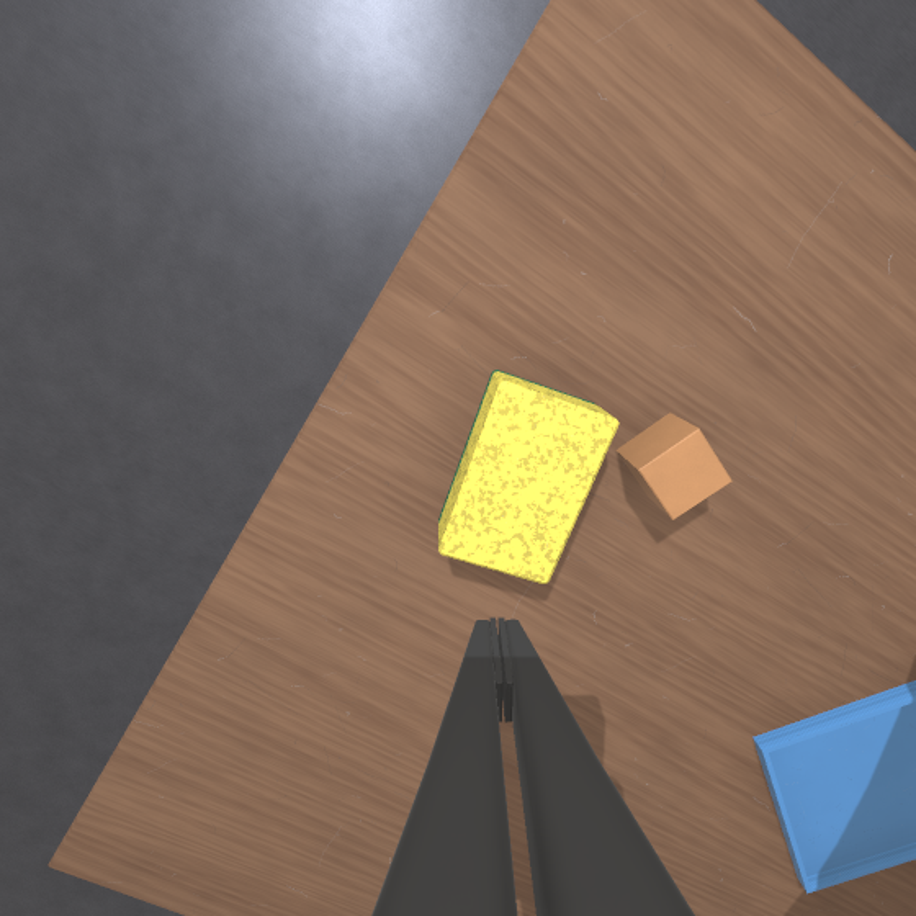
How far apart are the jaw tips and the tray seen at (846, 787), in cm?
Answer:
roughly 39.3 cm
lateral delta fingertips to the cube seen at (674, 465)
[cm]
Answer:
About 9.5 cm to the right, I think.
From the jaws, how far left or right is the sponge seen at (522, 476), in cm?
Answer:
Best guess: 2.1 cm to the right.
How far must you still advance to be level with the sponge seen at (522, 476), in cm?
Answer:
That'd be 11.5 cm.
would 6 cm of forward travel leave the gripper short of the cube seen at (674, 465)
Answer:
yes
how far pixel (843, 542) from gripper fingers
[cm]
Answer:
My estimate: 27.7 cm.
